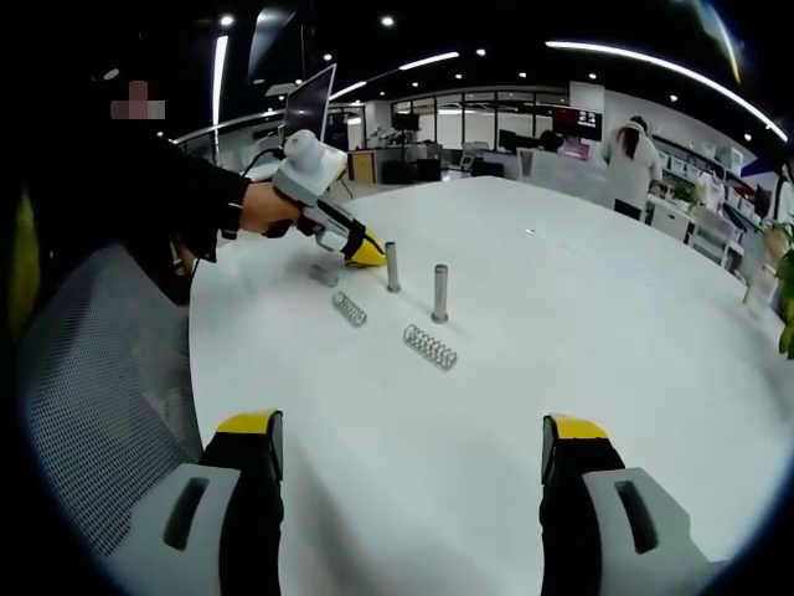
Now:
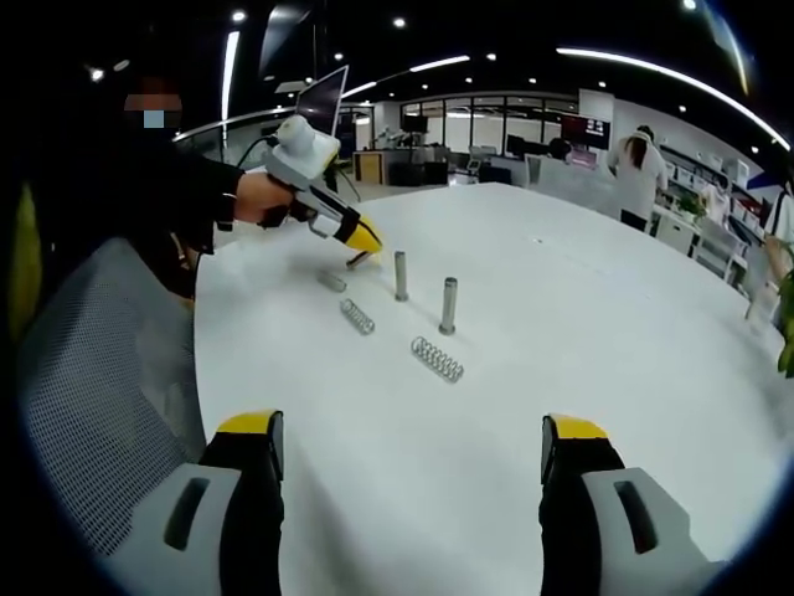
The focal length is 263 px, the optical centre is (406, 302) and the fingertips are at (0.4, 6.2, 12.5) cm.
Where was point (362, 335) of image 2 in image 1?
[354, 327]
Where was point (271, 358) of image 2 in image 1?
[266, 354]
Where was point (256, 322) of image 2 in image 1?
[253, 321]
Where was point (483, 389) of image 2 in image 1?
[478, 378]
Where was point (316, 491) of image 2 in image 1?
[316, 487]
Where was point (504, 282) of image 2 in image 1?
[497, 271]
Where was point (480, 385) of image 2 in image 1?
[475, 374]
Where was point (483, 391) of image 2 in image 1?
[478, 381]
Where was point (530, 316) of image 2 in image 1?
[524, 304]
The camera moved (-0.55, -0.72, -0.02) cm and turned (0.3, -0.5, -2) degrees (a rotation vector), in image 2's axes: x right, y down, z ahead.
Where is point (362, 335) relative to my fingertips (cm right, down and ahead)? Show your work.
Match in image 1: (354, 327)
Lens distortion: small
Corrected for the turn = (354, 327) rotated by (-0.3, 0.5, 2) degrees = (355, 327)
Parallax in y = 327 − 335 = -8 px, too small to triangulate
Depth ≈ 26.1 cm
Right of the camera = (x − centre x) × depth / focal length = (362 − 406) × 26.1 / 263 = -4.4 cm
Down from the camera = (y − centre y) × depth / focal length = (335 − 302) × 26.1 / 263 = 3.3 cm
From the fingertips = (right, down, depth) − fingertips = (-4.4, 3.3, 26.1) − (0.4, 6.2, 12.5) = (-4.8, -2.9, 13.6) cm
If I closed now, would that point be between the fingertips? no
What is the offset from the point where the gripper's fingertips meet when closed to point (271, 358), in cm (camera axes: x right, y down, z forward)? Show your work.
Match in image 1: (266, 354)
Lens distortion: too large to triangulate
Depth ≈ 23.2 cm
Right of the camera ≈ -13.4 cm
Down from the camera ≈ 5.5 cm
From the fingertips = (right, down, depth) − fingertips = (-13.4, 5.5, 23.2) − (0.4, 6.2, 12.5) = (-13.8, -0.7, 10.7) cm
If I closed now, would that point be between the fingertips? no
